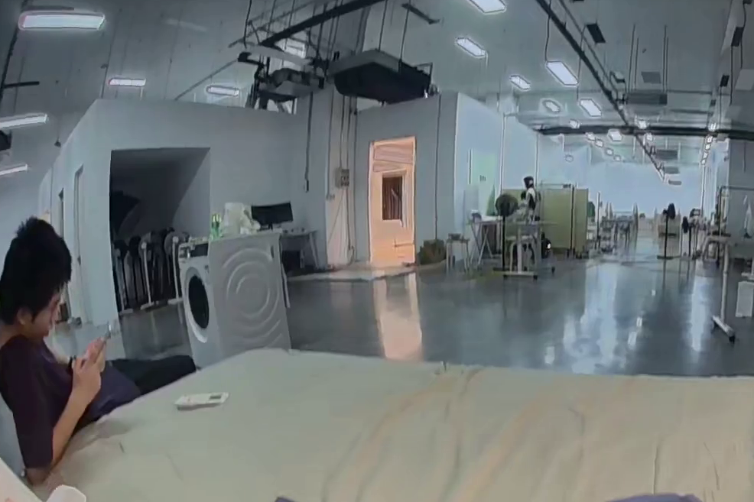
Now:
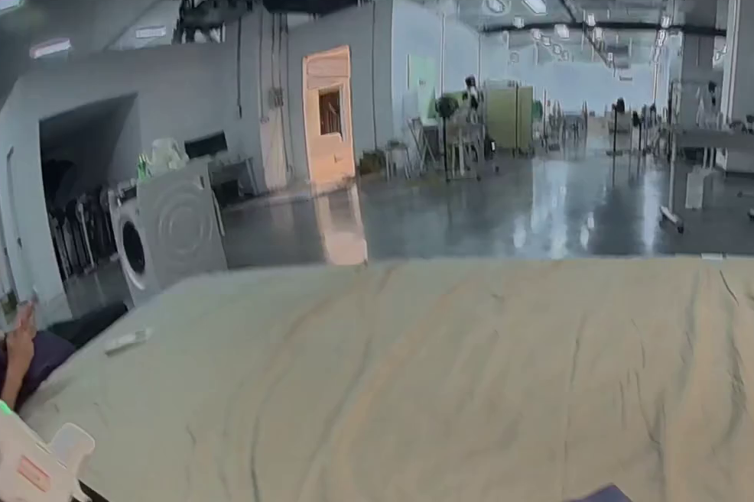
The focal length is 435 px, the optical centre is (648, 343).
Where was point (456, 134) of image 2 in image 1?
[514, 232]
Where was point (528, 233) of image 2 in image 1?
[577, 336]
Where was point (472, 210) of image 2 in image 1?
[526, 309]
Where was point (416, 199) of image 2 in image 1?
[473, 292]
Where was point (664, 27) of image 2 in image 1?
[711, 132]
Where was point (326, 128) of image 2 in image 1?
[388, 214]
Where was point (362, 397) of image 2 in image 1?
[459, 501]
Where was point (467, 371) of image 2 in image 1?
[558, 485]
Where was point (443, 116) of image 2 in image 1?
[502, 214]
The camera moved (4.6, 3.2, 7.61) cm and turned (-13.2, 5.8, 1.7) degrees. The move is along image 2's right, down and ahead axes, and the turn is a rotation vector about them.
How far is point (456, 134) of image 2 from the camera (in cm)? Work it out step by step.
Match in image 1: (514, 232)
Lens distortion: too large to triangulate
Depth: about 535.3 cm
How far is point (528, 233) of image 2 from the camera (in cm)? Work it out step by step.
Match in image 1: (577, 336)
Lens distortion: small
With the camera's turn undone = (577, 336) rotated by (13.2, -5.8, -1.7) degrees = (526, 235)
Parallax in x = 526 - 528 = -2 px, too small to triangulate
Depth: about 300.3 cm
